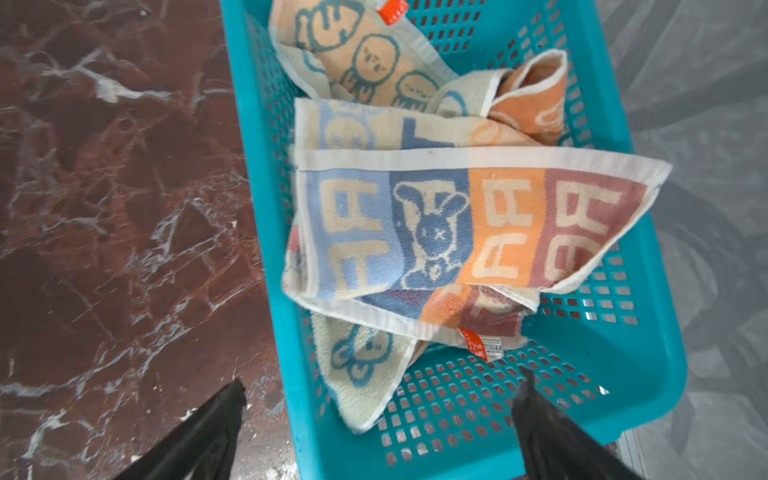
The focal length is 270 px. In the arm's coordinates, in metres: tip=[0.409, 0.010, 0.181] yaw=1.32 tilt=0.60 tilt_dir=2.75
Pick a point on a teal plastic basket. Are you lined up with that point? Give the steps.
Teal plastic basket: pixel (415, 457)
Where the gripper would land if lowered vertically: (356, 332)
Gap right in the picture ≈ 0.036 m
Gap up in the picture ≈ -0.066 m
Picture right, in the arm's axes = (cos(yaw), sin(yaw)) = (cos(1.32), sin(1.32)) = (0.248, 0.969)
Picture up, in the arm's axes = (-sin(yaw), cos(yaw)) = (-0.969, 0.248)
Move = gap right · picture right + gap up · picture up = 0.036 · (0.248, 0.969) + (-0.066) · (-0.969, 0.248) = (0.073, 0.019) m
Goal = tip + move = (0.409, 0.010) + (0.073, 0.019) = (0.482, 0.029) m
Distance to move = √(0.073² + 0.019²) = 0.075 m
Lined up (within 0.02 m)? 0.075 ≥ 0.02, so no
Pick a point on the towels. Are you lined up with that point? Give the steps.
Towels: pixel (436, 224)
Where the gripper would land if lowered vertically: (356, 332)
Gap right in the picture ≈ 0.058 m
Gap up in the picture ≈ 0.075 m
Picture right, in the arm's axes = (cos(yaw), sin(yaw)) = (cos(1.32), sin(1.32)) = (0.248, 0.969)
Picture up, in the arm's axes = (-sin(yaw), cos(yaw)) = (-0.969, 0.248)
Move = gap right · picture right + gap up · picture up = 0.058 · (0.248, 0.969) + 0.075 · (-0.969, 0.248) = (-0.058, 0.075) m
Goal = tip + move = (0.409, 0.010) + (-0.058, 0.075) = (0.351, 0.085) m
Distance to move = √((-0.058)² + 0.075²) = 0.095 m
Lined up (within 0.02 m)? 0.095 ≥ 0.02, so no
